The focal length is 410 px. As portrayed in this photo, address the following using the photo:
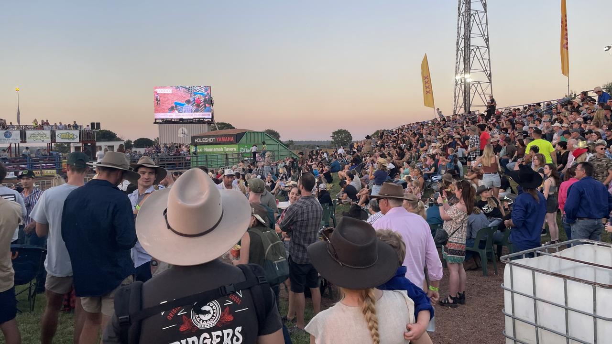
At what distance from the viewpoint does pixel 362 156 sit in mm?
22703

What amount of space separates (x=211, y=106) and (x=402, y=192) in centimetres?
5045

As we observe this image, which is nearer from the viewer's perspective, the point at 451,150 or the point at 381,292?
the point at 381,292

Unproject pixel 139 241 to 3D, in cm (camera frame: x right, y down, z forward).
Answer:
(-72, 30, 177)

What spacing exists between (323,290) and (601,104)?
11.3 m

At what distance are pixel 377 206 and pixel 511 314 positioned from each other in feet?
10.7

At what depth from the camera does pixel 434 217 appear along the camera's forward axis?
22.3ft

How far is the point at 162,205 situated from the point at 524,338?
8.62 ft

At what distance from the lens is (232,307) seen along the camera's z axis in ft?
5.29

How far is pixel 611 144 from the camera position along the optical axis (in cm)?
965

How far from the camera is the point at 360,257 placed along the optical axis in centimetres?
194

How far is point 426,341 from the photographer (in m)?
2.11

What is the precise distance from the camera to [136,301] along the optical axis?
1.54m

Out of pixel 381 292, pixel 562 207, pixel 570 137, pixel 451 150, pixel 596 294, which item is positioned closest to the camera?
pixel 381 292

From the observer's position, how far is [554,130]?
13.0m

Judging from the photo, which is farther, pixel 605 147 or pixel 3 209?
pixel 605 147

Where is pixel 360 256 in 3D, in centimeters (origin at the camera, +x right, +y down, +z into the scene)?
(26, 40, 194)

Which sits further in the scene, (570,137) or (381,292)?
(570,137)

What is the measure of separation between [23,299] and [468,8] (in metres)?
32.3

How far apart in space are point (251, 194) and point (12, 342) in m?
2.81

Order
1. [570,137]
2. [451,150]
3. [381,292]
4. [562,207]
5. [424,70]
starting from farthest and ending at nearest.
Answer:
[424,70]
[451,150]
[570,137]
[562,207]
[381,292]

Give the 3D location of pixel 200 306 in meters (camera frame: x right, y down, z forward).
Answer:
(-0.40, 0.51, 1.55)

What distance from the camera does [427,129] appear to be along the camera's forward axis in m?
24.4
